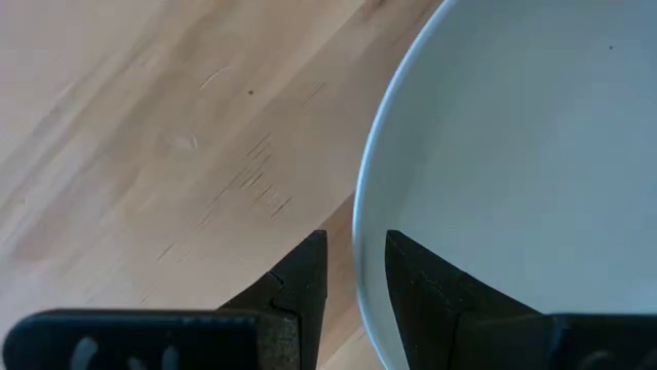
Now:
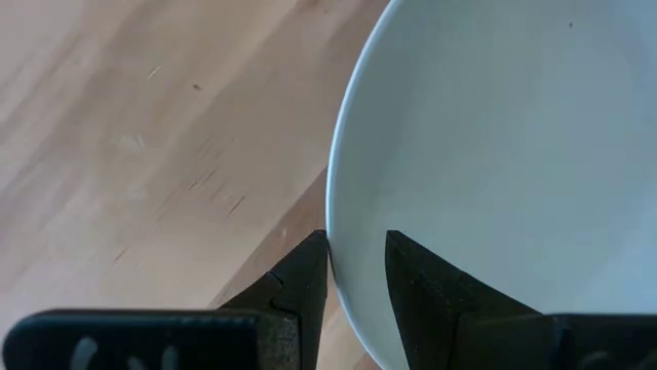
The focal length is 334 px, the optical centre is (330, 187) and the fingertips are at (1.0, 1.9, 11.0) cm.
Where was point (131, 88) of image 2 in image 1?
[191, 91]
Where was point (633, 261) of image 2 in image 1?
out of view
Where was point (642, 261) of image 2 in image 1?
out of view
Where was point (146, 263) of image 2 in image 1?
[189, 261]
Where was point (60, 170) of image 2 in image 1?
[118, 166]
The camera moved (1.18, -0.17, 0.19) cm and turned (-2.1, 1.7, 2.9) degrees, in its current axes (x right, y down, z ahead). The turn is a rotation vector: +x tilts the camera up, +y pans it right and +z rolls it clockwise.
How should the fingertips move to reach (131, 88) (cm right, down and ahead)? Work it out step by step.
In image 1: (191, 91)
Lens distortion: small
With the camera's turn undone = (191, 91) rotated by (2.1, -1.7, -2.9) degrees = (172, 84)
Disparity in x = 172 - 131 = 41 px
Pixels from centre = 172 - 330 = -158 px
Depth = (focal length * move right - pixels from centre * move ahead) / disparity = (334 * 1.18 - (-158) * 0.19) / 41 = (394.12 - (-30.02)) / 41 = 424.14 / 41 = 10.3 cm
Right of the camera = (x - centre x) * depth / focal length = (131 - 330) * 10.3 / 334 = -6.1 cm
Down from the camera = (y - centre y) * depth / focal length = (88 - 187) * 10.3 / 334 = -3.1 cm
Offset = (right, down, depth) - fingertips = (-6.1, -3.1, 10.3) - (1.0, 1.9, 11.0) = (-7.1, -5.0, -0.7) cm
Is that point where the fingertips would close? no
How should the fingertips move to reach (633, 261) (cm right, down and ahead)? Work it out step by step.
In image 1: out of view, so can't triangulate
Depth by eye: about 15.5 cm
Right of the camera: about 14.3 cm
Down from the camera: about 3.5 cm
Offset = (right, down, depth) - fingertips = (14.3, 3.5, 15.5) - (1.0, 1.9, 11.0) = (13.3, 1.6, 4.5) cm
Is that point where the fingertips would close? no
